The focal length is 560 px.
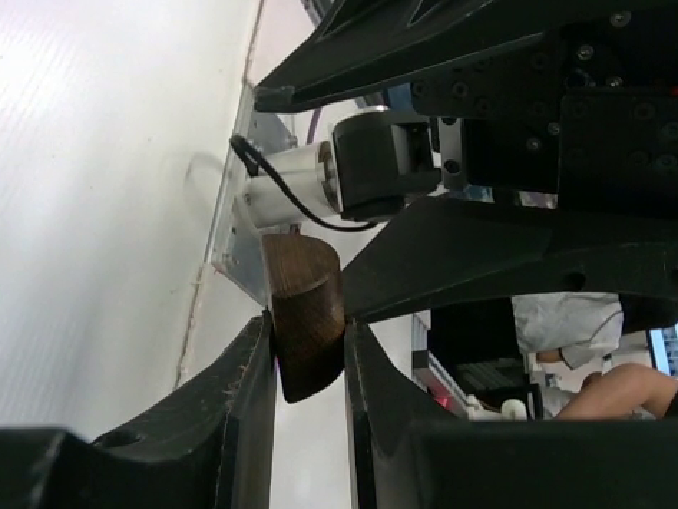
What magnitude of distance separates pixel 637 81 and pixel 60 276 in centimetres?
29.5

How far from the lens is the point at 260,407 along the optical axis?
105 mm

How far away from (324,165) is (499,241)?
302 mm

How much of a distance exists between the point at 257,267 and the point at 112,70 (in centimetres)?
19.7

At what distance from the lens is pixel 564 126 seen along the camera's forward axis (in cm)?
17.6

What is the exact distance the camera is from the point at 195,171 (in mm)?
452

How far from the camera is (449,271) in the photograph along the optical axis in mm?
171

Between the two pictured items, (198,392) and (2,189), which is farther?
(2,189)

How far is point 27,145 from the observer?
31.0cm

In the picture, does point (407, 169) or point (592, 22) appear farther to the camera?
point (407, 169)

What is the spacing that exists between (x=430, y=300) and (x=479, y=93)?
0.241 ft

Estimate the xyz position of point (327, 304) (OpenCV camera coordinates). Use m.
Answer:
(-0.003, 0.012, 0.134)

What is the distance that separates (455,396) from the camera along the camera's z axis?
0.979 m

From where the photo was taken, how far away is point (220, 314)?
1.455 feet

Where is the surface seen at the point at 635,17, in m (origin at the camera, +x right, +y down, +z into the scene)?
(0.085, -0.068, 0.161)

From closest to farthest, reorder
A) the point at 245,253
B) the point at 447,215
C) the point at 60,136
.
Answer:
the point at 447,215 → the point at 60,136 → the point at 245,253

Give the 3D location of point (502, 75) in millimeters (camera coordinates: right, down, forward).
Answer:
(53, -58, 182)

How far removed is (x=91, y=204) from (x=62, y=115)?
0.055 meters

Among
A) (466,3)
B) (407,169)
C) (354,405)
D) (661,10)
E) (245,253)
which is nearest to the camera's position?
(354,405)

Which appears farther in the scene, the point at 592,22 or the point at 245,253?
the point at 245,253

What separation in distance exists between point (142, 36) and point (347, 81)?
0.346 metres

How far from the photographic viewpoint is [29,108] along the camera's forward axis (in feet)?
1.030

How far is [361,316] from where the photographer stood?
0.531ft
